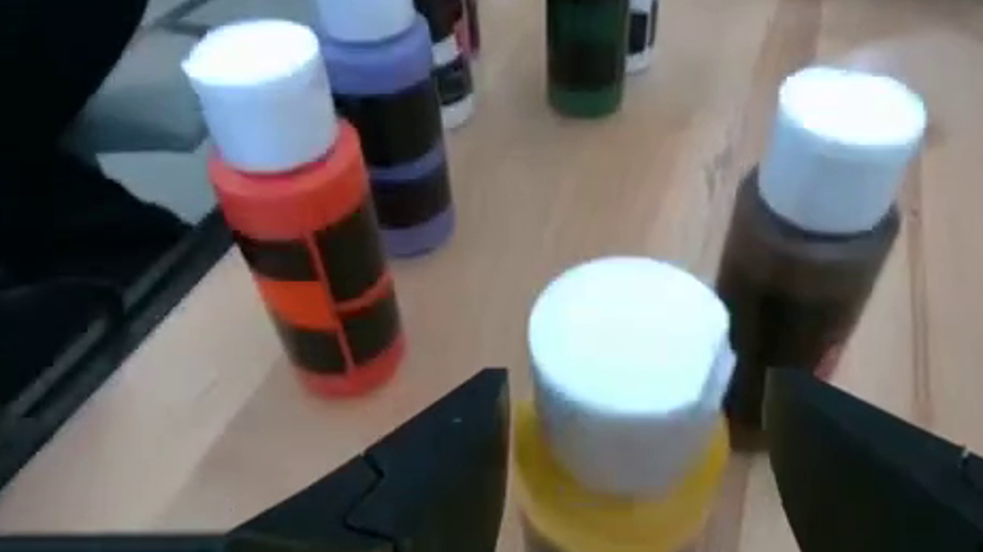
For a person facing the camera, which one is on their left, the white cap located at x=630, y=325 or the purple bottle located at x=374, y=28?
The white cap.
Rotate this image 180 degrees: would the white cap located at x=630, y=325 then appear lower than the orange bottle located at x=288, y=169?
No.
If this scene were split into depth-ordered layers for compositing, would the layer for the purple bottle located at x=374, y=28 sit above the layer for the white cap located at x=630, y=325?
No.
Would the purple bottle located at x=374, y=28 need a longer hook than the white cap located at x=630, y=325 to pull it in to the camera?
Yes.
If someone said the brown bottle located at x=813, y=218 is to the right of the purple bottle located at x=374, y=28 in this photo, would they be wrong?
No.
If you spun the picture half a turn, which of the brown bottle located at x=813, y=218 or the purple bottle located at x=374, y=28 would sit lower in the frame?
The purple bottle.
